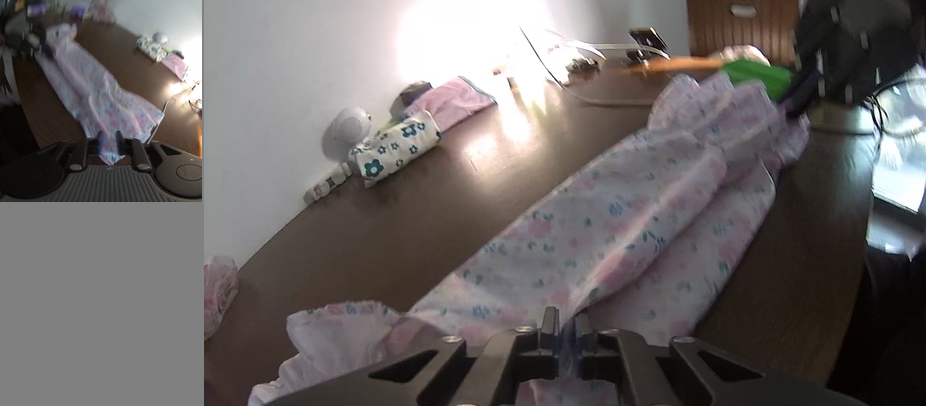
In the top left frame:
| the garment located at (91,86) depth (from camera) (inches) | 11.1 |
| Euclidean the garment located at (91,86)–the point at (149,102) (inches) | 6.9 |
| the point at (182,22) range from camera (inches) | 18.5 |
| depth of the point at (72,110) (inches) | 9.6 |
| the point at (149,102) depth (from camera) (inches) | 12.8 |
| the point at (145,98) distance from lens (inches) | 13.0 |
